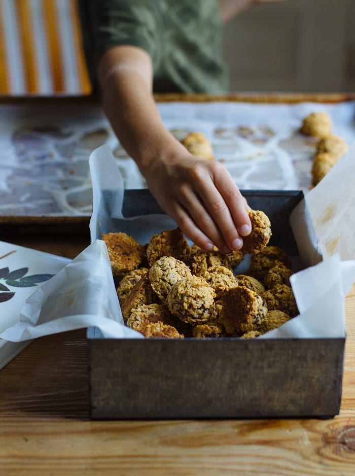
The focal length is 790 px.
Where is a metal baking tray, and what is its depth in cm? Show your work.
Location: (216, 358)
Edge pixels: (91, 380), (344, 338)
Apparent size = sqrt((344 - 91)^2 + (380 - 338)^2) = 256 px
Real size ≈ 21.5 cm
Depth = focal length * real size / apparent size = 790 * 21.5 / 256 = 66.3 cm
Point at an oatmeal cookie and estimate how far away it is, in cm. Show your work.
Location: (153, 321)
Edge pixels: (130, 314), (183, 335)
Apparent size = sqrt((183 - 130)^2 + (335 - 314)^2) = 57 px
Real size ≈ 5.1 cm
Depth = focal length * real size / apparent size = 790 * 5.1 / 57 = 70.7 cm
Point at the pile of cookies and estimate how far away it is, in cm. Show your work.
Location: (201, 284)
Edge pixels: (115, 278), (292, 292)
Apparent size = sqrt((292 - 115)^2 + (292 - 278)^2) = 178 px
Real size ≈ 16.9 cm
Depth = focal length * real size / apparent size = 790 * 16.9 / 178 = 75.0 cm
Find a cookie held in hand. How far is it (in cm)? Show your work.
Location: (257, 232)
Edge pixels: (248, 253), (263, 211)
Apparent size = sqrt((263 - 248)^2 + (253 - 211)^2) = 45 px
Real size ≈ 4.5 cm
Depth = focal length * real size / apparent size = 790 * 4.5 / 45 = 79.0 cm
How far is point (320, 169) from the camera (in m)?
1.10
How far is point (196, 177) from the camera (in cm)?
78.1
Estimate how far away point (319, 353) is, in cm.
65.2
